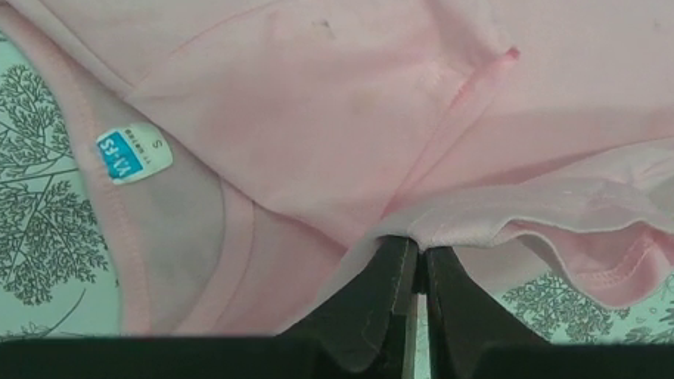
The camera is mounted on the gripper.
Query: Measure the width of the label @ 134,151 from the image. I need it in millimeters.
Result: 27 millimeters
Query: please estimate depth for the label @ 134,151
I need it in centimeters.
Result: Approximately 26 centimeters.
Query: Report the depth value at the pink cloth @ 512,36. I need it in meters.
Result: Its depth is about 0.31 meters.
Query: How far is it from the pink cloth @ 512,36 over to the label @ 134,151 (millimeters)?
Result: The distance is about 196 millimeters.
